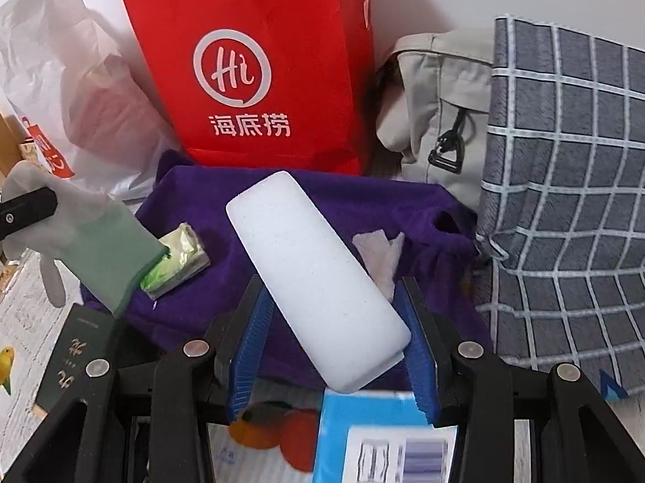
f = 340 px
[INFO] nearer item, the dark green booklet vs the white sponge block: white sponge block
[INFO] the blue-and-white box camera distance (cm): 14.8
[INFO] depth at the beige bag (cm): 29.0
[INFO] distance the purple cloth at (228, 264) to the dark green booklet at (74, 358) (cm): 18.1
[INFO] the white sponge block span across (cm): 2.8
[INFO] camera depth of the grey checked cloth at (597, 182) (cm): 21.8
